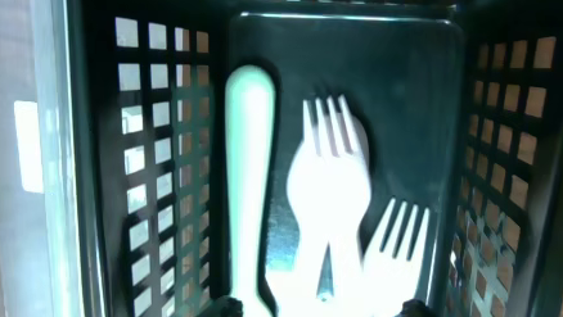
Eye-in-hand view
Prompt: Tell me the distance from the viewpoint to the point at (550, 172). Use inches. Number only.
Response: 3.9

Prompt: The point at (156, 46) to the point at (288, 71), how far? Use inches. Number only.
Response: 2.4

Prompt: Q: distance between the point at (550, 172) and the point at (166, 103)? Use inches. Number only.
Response: 4.6

Prompt: is the camera less than 2 inches away from the point at (536, 153)
Response: No.

Prompt: If you stretched a string from the point at (28, 7) straight to the point at (503, 299), how long would it be? Use inches. Number only.
Response: 9.1

Prompt: Let me know the depth of the point at (166, 103). Use inches. Number only.
Response: 5.7

